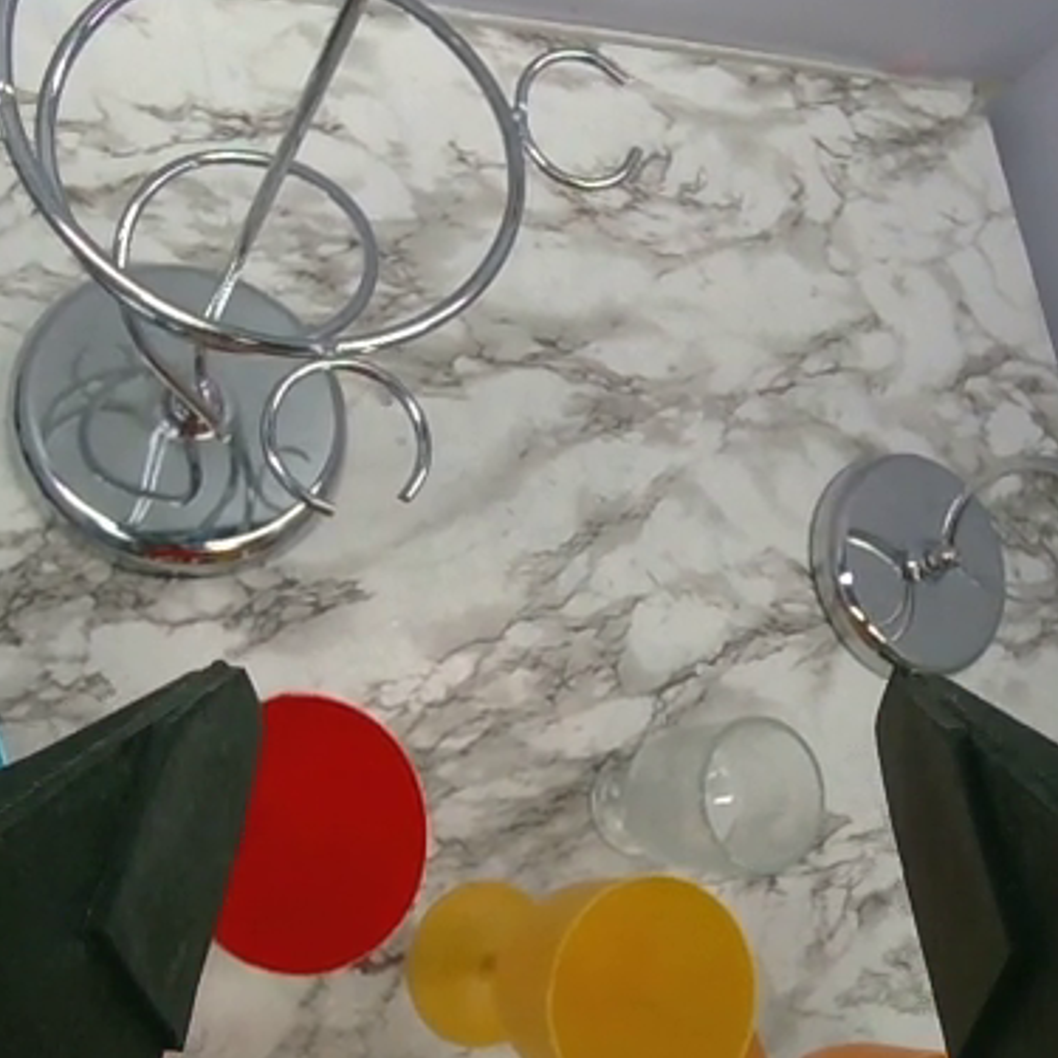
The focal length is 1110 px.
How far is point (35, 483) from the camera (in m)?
0.48
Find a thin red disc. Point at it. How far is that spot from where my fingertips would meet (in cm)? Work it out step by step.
Where the fingertips would meet: pixel (566, 698), depth ≈ 14.9 cm
Thin red disc: pixel (328, 870), depth ≈ 35.0 cm
Ahead = object depth - fingertip depth = 35.0 - 14.9 = 20.1 cm
Right of the fingertips ≈ -8.5 cm
Down from the fingertips ≈ 8.0 cm
Total distance = sqrt(ahead^2 + right^2 + down^2) = sqrt(20.1^2 + (-8.5)^2 + 8.0^2) = 23.2 cm
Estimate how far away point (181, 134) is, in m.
0.55
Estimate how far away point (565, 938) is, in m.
0.38
